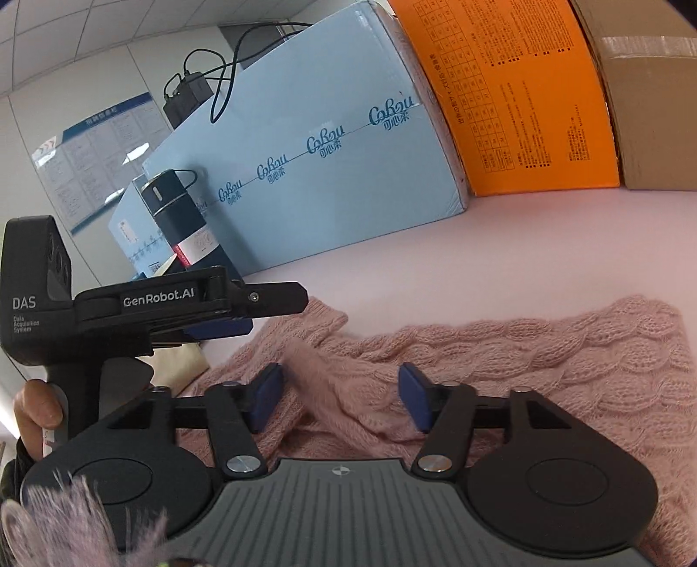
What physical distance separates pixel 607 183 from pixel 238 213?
49.9 centimetres

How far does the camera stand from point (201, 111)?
1.231ft

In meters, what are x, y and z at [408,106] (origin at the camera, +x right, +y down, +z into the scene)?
(0.071, -0.202, 0.305)

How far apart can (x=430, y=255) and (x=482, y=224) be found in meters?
0.071

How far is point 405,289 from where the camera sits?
299 mm

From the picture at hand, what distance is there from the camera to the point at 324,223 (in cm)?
43.4

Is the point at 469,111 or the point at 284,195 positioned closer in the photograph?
the point at 469,111

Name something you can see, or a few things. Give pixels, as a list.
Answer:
- blurred sleeve (330, 380)
- pink cable-knit sweater (545, 362)

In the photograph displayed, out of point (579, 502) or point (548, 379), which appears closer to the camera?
point (579, 502)

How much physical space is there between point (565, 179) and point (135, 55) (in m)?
3.466

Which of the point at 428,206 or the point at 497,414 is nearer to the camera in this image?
the point at 497,414

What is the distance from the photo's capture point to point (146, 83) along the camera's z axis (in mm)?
2110

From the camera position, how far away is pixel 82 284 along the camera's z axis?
1.816 meters

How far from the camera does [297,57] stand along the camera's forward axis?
0.300 metres

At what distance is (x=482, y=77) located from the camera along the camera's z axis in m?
0.276

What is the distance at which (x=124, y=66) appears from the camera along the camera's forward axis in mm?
1901

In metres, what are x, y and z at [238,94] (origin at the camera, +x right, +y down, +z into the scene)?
(-0.133, -0.256, 0.347)

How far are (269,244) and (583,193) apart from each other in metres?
0.436
